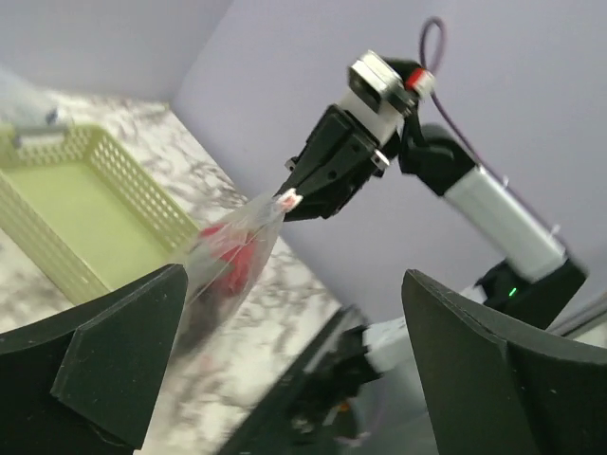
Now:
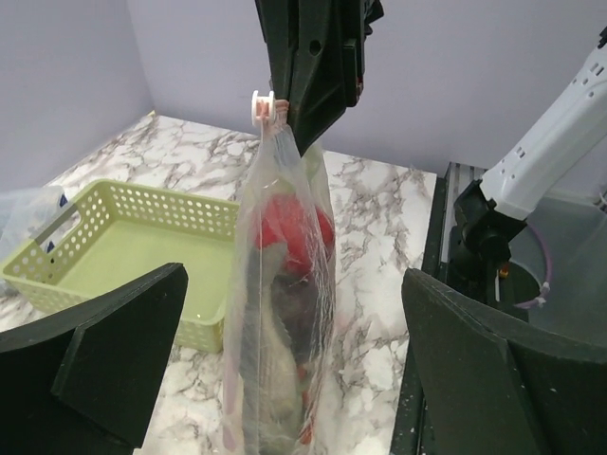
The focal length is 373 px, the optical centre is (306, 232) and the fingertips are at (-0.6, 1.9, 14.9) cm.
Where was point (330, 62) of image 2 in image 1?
[332, 187]
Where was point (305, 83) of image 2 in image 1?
[311, 189]
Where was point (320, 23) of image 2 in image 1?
[344, 166]
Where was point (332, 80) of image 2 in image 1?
[325, 197]
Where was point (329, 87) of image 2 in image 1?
[320, 199]
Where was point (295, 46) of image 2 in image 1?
[322, 164]
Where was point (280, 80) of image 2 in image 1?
[299, 173]
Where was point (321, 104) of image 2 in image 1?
[308, 205]
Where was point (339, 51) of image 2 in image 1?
[341, 186]
